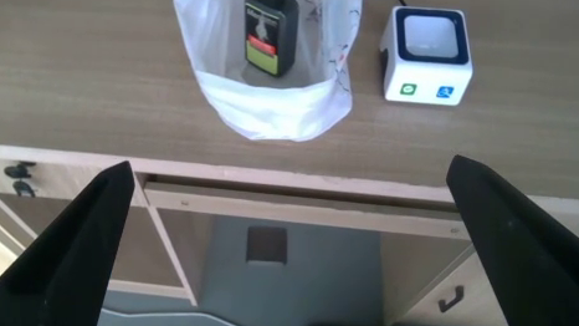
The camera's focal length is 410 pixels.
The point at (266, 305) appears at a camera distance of 106.8 centimetres.
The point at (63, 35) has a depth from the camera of 56.7 centimetres.
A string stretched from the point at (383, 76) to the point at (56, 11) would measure 49.2 centimetres.
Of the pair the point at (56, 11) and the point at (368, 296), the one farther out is the point at (368, 296).
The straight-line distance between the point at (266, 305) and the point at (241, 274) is 11.0 centimetres.
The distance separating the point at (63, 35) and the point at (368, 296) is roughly 93.7 centimetres.
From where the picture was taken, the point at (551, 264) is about 8.7 centimetres away.
